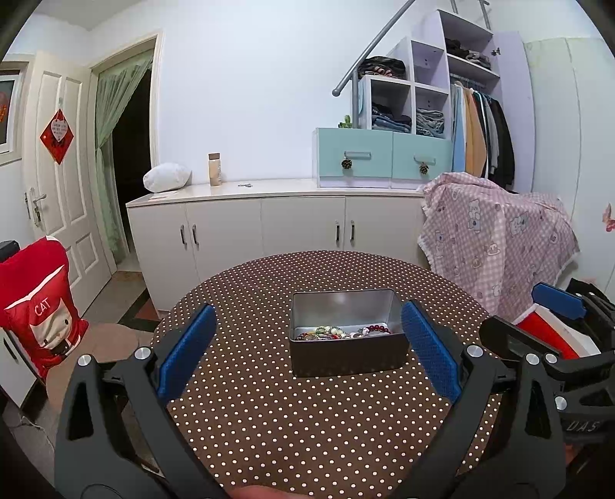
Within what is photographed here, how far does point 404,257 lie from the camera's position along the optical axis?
3.837ft

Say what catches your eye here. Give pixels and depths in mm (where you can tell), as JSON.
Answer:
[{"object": "pink checked blanket", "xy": [496, 238], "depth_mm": 648}, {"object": "red cushion", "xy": [39, 307]}, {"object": "brown dotted cloth", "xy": [292, 422], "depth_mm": 192}, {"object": "grey metal tin", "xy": [348, 355], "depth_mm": 239}]

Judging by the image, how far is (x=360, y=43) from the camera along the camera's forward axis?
3.769 ft

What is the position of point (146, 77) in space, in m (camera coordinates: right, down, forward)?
(-1.364, -1.340, 1.290)

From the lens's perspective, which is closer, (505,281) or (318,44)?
(505,281)

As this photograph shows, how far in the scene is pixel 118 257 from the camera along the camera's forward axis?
181.5 centimetres

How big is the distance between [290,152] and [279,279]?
3.683ft

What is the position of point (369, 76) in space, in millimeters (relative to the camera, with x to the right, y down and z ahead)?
(297, -798, 951)

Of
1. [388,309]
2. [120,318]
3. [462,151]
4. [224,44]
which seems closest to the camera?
[388,309]

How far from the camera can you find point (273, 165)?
1.435 m

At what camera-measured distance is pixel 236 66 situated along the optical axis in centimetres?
118.7

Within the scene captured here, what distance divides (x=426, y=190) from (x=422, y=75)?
0.808m

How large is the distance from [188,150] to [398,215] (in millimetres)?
1348

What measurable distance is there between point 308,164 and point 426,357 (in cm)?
145.4

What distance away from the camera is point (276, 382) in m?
0.245

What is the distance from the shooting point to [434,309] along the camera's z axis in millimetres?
359

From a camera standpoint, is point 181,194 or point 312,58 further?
point 312,58

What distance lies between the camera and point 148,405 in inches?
1.60
